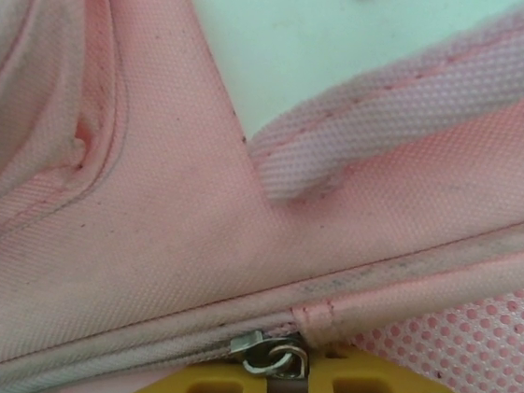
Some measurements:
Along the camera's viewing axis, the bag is 6.7cm out.
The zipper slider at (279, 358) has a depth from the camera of 7.0cm.
